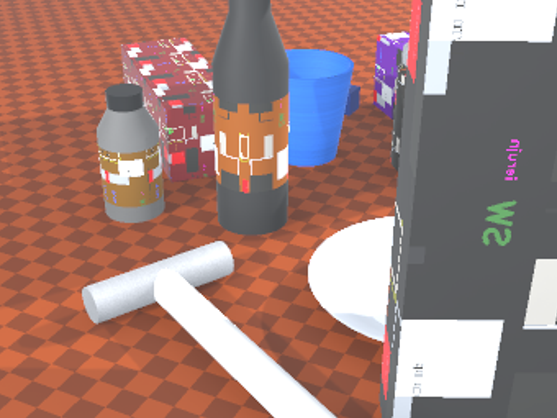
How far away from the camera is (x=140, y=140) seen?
67.9 cm

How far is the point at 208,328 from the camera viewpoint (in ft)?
1.784

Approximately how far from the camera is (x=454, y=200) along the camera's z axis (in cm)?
39.0

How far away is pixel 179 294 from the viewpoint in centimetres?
57.6

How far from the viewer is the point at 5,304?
0.607 m

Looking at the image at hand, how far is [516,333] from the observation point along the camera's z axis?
16.79 inches

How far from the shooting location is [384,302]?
0.603 m

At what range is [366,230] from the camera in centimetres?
66.3

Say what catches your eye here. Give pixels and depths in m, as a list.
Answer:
- box [176, 104]: 0.754 m
- hammer [264, 379]: 0.499 m
- bottle [251, 99]: 0.637 m
